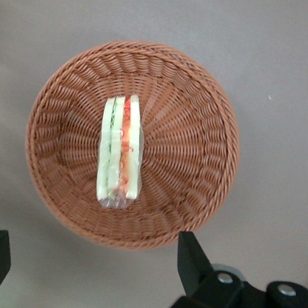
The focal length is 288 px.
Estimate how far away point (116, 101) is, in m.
0.398
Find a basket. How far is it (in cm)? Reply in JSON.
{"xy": [197, 147], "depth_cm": 42.5}
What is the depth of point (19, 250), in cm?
50.7
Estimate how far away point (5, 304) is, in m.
0.534
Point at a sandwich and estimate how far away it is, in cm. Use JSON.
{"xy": [120, 150], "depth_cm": 35.4}
